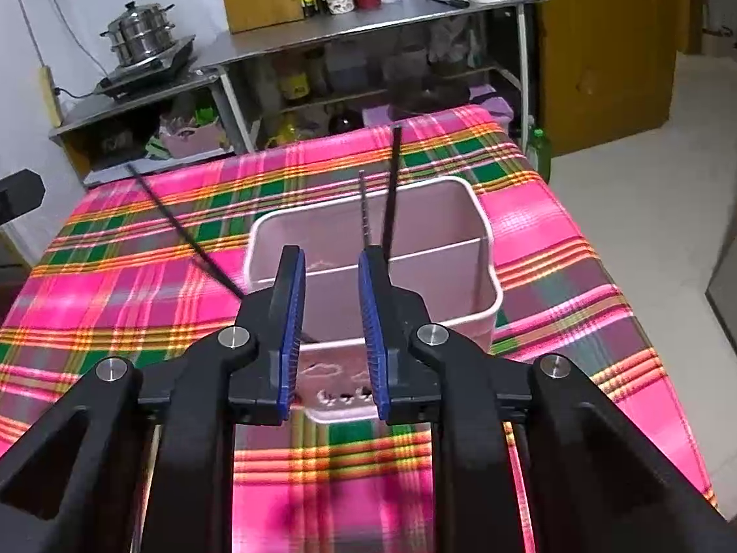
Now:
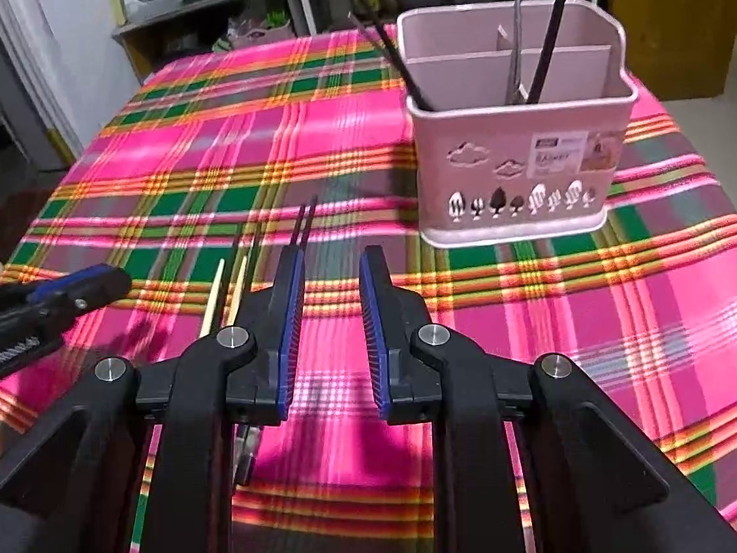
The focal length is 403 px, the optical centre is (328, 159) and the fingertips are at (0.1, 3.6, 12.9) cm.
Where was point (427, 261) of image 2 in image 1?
[309, 436]
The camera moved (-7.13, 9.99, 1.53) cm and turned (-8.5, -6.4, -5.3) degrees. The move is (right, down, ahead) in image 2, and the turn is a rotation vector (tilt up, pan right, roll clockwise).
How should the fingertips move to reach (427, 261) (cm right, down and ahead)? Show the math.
Match in image 1: (309, 436)
Lens distortion: too large to triangulate
Depth by eye ≈ 26.9 cm
Right of the camera ≈ 6.9 cm
Down from the camera ≈ 7.1 cm
From the fingertips = (right, down, depth) - fingertips = (6.9, 7.1, 26.9) - (0.1, 3.6, 12.9) = (6.8, 3.5, 14.0) cm
Would the fingertips close on that exact spot? no
